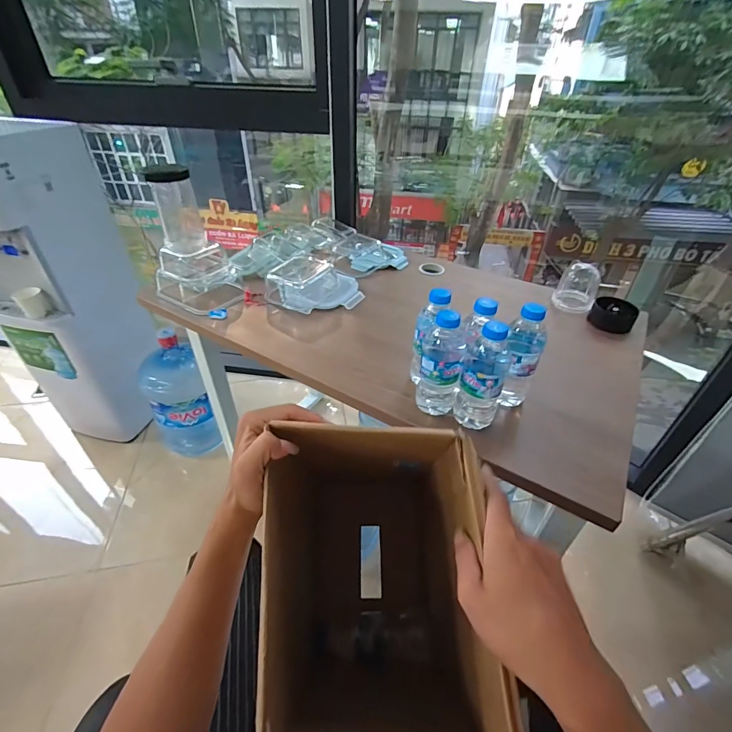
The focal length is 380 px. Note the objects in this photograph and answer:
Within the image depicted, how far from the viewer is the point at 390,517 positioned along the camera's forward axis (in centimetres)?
63.5

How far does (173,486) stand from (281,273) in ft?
3.101

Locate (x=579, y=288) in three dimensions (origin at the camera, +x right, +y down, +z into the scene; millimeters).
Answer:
(462, -168, 826)

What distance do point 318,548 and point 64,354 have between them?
3.457 ft

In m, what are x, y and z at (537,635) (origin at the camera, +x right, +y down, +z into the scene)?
(0.107, 0.169, 0.238)

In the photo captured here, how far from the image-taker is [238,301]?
847 mm

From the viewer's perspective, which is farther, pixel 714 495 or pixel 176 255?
pixel 714 495

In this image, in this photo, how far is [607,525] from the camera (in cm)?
47.0

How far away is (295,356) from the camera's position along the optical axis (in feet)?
2.310

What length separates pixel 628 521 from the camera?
113.5 centimetres

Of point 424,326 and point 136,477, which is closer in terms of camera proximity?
point 424,326

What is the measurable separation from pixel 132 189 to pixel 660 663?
2329mm

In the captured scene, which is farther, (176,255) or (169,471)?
(169,471)

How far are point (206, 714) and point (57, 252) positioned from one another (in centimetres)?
121.0

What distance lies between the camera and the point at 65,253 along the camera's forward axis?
1.093 m

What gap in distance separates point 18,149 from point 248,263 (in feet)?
1.889

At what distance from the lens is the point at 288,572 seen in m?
0.585

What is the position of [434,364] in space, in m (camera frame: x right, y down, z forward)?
(0.097, -0.002, 0.536)

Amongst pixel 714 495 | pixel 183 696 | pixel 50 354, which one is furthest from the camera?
pixel 50 354

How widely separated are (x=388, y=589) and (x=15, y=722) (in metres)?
0.966

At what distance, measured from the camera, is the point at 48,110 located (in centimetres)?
128.1

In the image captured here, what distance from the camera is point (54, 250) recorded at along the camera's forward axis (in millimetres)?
1049

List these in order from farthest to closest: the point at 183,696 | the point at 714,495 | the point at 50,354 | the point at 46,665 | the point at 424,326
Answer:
the point at 50,354, the point at 714,495, the point at 46,665, the point at 424,326, the point at 183,696
